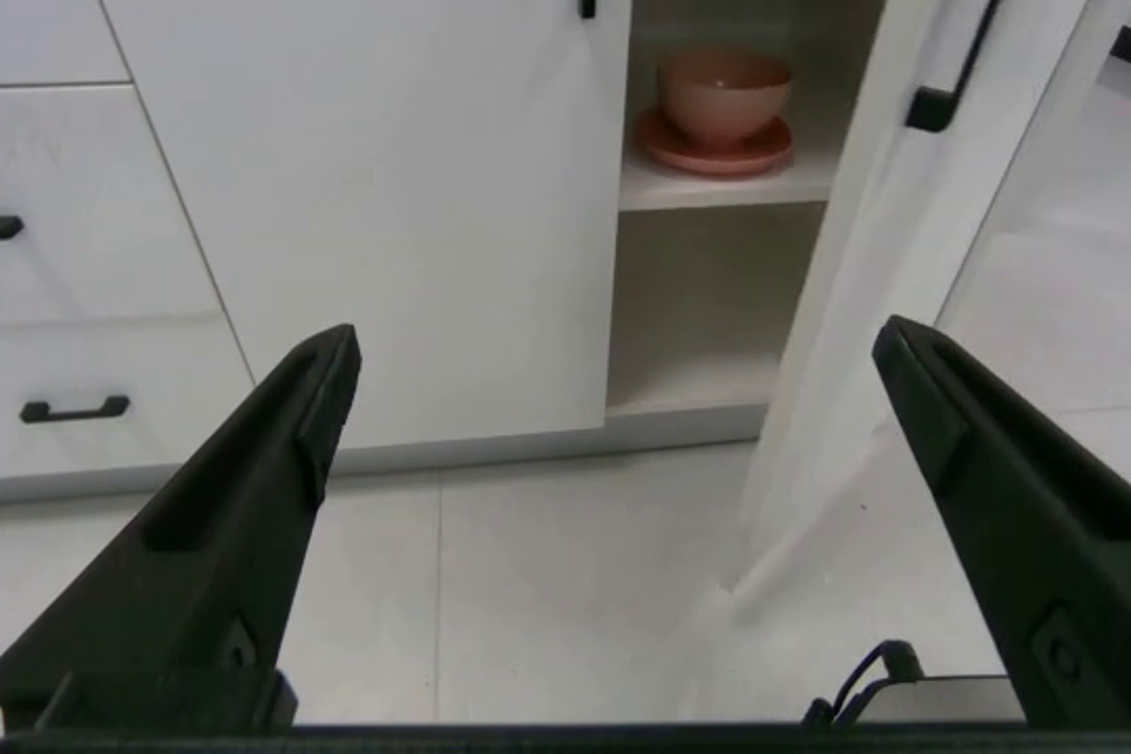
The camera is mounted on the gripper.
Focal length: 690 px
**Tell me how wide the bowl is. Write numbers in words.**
Thirteen centimetres.

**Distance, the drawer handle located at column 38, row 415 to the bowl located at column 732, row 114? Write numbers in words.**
Seventy-eight centimetres.

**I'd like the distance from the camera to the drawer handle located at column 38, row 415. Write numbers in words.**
Seventy-two centimetres.

